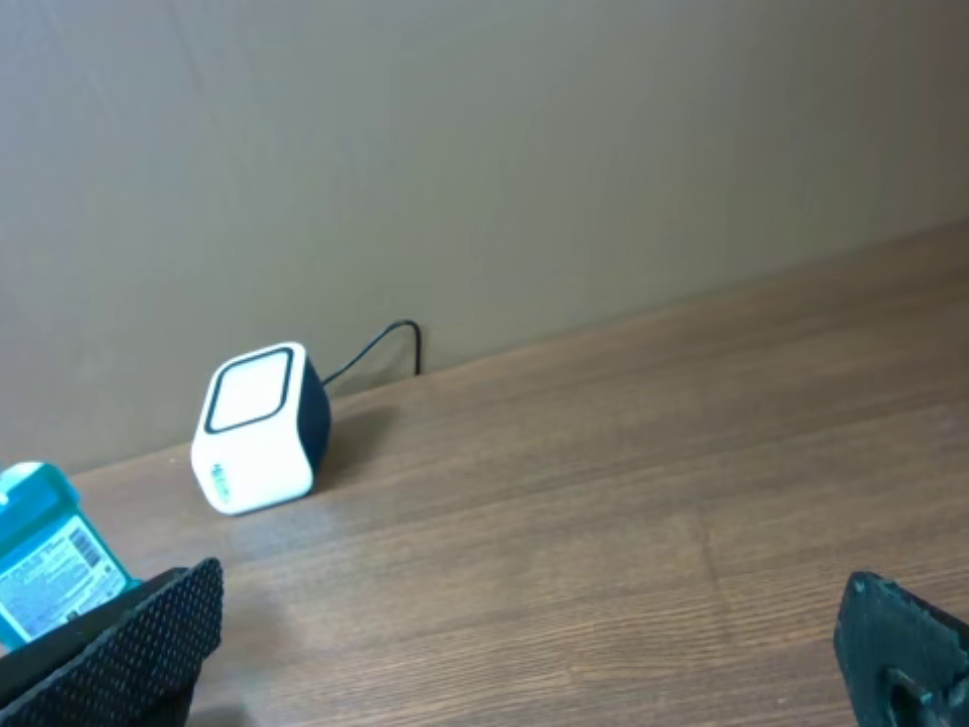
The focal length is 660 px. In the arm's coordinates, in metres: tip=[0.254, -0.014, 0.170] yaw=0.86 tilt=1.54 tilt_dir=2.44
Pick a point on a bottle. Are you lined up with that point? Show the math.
Bottle: at (11, 552)
Spot straight below the gripper: below the image
Gap right in the image: about -0.310 m
Gap up in the image: about 0.195 m
Image right, in the arm's axes = (cos(yaw), sin(yaw)) = (cos(0.86), sin(0.86)) = (0.652, 0.758)
Image up, in the arm's axes = (-sin(yaw), cos(yaw)) = (-0.758, 0.652)
Move = gap right * image right + gap up * image up = -0.310 * (0.652, 0.758) + 0.195 * (-0.758, 0.652) = (-0.350, -0.108) m
New position = tip + move = (0.254, -0.014) + (-0.350, -0.108) = (-0.096, -0.122) m
Length of the move = sqrt((-0.350)^2 + (-0.108)^2) = 0.366 m
Lined up (within 0.02 m)? 0.366 >= 0.02, so no
